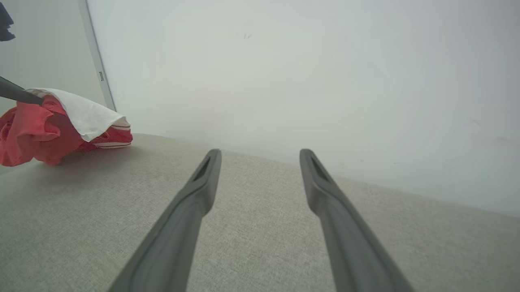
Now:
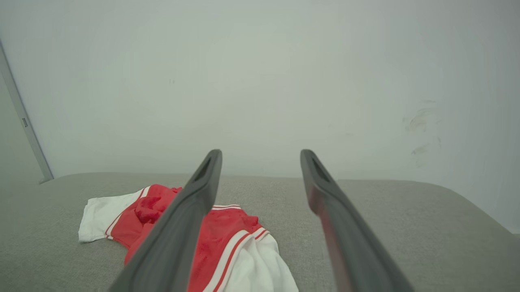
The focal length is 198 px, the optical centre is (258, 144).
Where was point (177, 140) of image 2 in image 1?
[242, 112]
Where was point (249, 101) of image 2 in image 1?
[346, 70]
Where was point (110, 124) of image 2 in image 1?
[175, 85]
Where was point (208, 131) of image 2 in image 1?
[281, 105]
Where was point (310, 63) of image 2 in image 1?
[463, 16]
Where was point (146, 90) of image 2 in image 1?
[215, 48]
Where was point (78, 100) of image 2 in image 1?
[147, 56]
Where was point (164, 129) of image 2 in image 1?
[229, 97]
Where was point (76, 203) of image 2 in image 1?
[124, 169]
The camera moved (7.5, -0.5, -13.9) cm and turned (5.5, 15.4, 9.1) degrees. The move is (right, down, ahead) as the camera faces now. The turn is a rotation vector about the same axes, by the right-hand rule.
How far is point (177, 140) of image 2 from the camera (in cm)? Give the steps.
Match in image 1: (242, 112)
Lens distortion: small
Corrected for the turn = (242, 112) rotated by (-5.5, -15.4, -9.1) degrees = (183, 137)
Disparity in x = 183 - 177 = 6 px, too small to triangulate
Estimated depth ~ 70.2 cm
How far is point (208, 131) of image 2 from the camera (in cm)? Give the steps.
Match in image 1: (281, 105)
Lens distortion: small
Corrected for the turn = (281, 105) rotated by (-5.5, -15.4, -9.1) degrees = (223, 125)
Disparity in x = 223 - 208 = 15 px
Pixels from centre = 223 - 258 = -35 px
Depth = (focal length * move right - pixels from centre * move ahead) / disparity = (198 * 7.5 - (-35) * (-13.9)) / 15 = (1485 - 486.5) / 15 = 998.5 / 15 = 66.6 cm
